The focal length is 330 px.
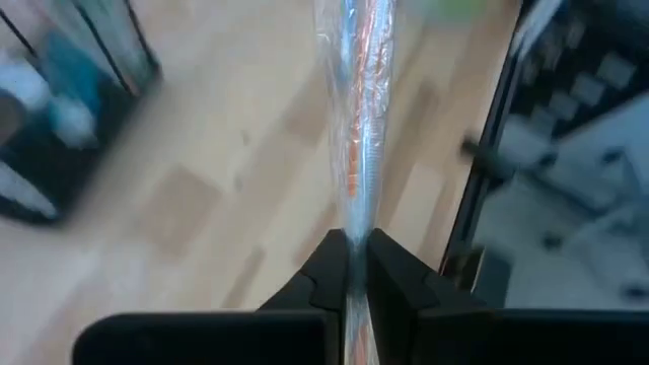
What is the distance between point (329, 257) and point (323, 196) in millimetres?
197

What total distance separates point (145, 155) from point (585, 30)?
0.580 meters

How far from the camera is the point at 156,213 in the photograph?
24.4cm

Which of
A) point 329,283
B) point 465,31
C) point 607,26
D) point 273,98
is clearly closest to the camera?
point 329,283

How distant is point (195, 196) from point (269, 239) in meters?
0.067

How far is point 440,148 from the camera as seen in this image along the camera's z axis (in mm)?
326

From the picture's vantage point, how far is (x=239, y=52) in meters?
0.313

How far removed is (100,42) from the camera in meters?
0.221

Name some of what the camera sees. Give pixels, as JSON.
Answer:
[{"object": "clear-wrapped toothbrush", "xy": [357, 122]}]

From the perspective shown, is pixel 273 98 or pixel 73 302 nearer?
pixel 73 302

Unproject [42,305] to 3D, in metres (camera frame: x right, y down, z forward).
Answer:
(-0.182, 0.077, 0.208)

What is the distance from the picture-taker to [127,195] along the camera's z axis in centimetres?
24.3

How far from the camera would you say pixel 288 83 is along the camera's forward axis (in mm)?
312

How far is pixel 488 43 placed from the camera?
40.3 centimetres

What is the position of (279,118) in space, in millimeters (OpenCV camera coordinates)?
(-43, -61, 297)

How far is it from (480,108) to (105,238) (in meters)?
0.370

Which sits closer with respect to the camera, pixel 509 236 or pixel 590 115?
pixel 590 115

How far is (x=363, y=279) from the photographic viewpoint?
9.3cm
